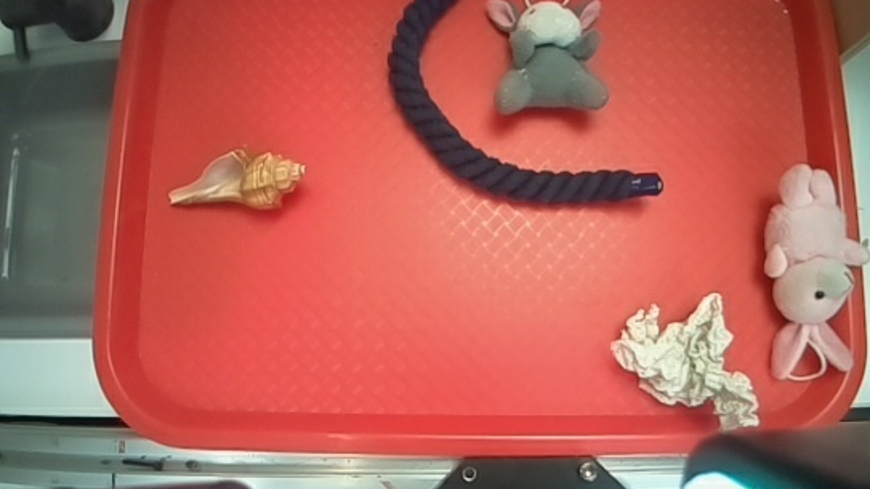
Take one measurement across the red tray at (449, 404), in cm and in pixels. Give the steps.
Actual size: about 40.7 cm
Opposite edges: (106, 185), (853, 185)
Apparent size = 853 - 106 = 747 px
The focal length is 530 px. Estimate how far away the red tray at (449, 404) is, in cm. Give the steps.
Distance = focal length * actual size / apparent size = 530 * 40.7 / 747 = 28.9 cm
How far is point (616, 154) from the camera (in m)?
0.296
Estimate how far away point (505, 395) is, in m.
0.279
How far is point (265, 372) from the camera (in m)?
0.277
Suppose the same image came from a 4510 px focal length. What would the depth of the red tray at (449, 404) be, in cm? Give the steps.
Distance = focal length * actual size / apparent size = 4510 * 40.7 / 747 = 245.7 cm
